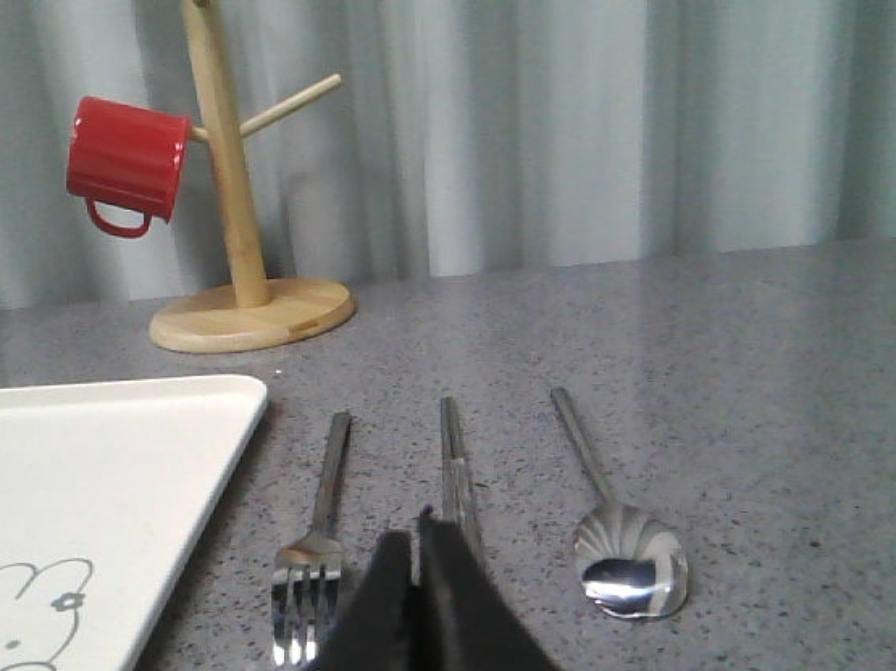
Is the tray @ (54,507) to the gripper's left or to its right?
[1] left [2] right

[1]

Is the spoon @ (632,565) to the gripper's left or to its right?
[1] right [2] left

[1]

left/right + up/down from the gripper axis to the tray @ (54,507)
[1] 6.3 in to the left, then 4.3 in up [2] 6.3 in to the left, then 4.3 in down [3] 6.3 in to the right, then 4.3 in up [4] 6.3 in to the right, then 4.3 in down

[2]

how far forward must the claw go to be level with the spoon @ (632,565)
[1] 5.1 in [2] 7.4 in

[1]

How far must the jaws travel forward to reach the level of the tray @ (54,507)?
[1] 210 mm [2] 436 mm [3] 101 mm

[1]

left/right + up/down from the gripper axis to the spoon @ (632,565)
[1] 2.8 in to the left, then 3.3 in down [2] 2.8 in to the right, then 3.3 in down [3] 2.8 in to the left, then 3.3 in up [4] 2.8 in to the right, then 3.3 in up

[2]

